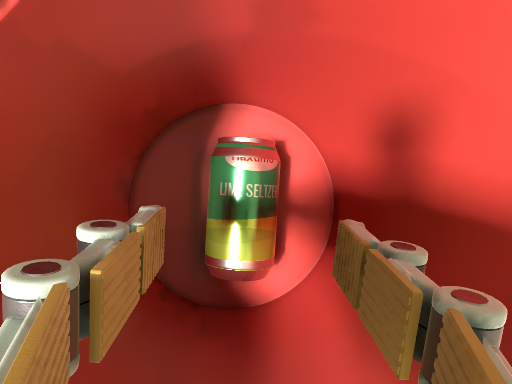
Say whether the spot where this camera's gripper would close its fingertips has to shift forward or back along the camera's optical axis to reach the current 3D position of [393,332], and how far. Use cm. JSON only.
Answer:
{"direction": "back", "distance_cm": 5.9}

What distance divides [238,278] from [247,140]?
0.380 ft

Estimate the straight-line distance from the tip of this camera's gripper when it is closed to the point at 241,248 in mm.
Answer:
131

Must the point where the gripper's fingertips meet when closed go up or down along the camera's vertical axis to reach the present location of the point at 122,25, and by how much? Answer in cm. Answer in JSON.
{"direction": "up", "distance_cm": 10.9}

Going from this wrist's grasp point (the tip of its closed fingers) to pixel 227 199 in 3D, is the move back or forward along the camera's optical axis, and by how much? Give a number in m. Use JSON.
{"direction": "forward", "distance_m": 0.131}

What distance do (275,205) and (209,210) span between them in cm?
5.8

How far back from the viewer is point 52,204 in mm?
219

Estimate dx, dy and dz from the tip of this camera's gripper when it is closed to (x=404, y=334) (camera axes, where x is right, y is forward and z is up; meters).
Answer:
(0.052, -0.065, -0.016)

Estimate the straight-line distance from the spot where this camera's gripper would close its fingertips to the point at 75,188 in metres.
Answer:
0.125

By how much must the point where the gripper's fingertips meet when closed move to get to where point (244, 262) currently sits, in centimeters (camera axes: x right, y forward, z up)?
(-0.7, 13.1, -2.7)

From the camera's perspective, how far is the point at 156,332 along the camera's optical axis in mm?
299

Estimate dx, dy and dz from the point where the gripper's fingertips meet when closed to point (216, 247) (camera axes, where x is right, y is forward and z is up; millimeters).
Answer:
(-31, 137, -15)

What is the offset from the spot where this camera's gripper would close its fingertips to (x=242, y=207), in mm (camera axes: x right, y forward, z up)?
(-9, 129, 19)

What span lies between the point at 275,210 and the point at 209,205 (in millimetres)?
58

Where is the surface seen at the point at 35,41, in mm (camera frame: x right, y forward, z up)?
(-83, 149, 56)

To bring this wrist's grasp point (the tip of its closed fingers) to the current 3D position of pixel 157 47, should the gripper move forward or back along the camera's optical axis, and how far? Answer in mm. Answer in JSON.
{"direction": "forward", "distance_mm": 28}

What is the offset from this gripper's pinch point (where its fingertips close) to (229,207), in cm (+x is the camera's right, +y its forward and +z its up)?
(-2.0, 13.1, 1.8)

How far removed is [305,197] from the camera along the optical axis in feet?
1.322

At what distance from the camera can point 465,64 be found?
0.653 feet

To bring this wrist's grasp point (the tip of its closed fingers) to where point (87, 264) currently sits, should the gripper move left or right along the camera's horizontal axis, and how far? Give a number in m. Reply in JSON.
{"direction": "left", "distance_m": 0.055}
